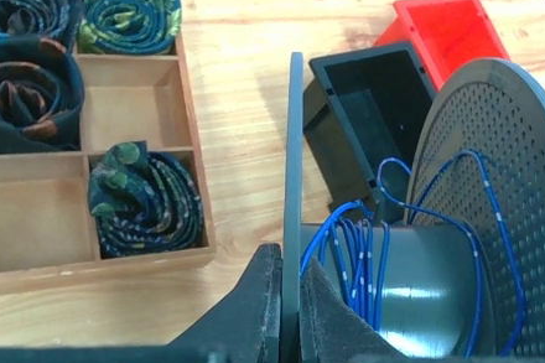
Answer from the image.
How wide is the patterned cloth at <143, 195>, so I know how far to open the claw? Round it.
Approximately 3 in
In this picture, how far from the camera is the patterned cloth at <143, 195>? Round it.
Approximately 15 in
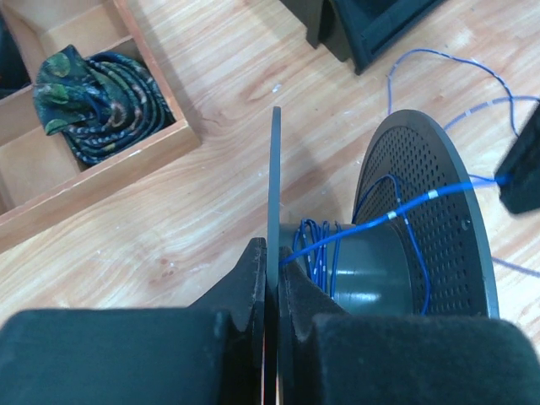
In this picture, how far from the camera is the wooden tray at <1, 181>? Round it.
Approximately 12 in
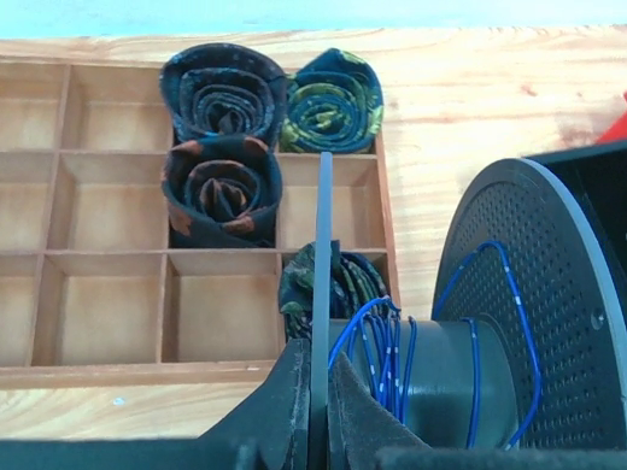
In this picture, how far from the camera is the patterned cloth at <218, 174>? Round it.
Approximately 16 in
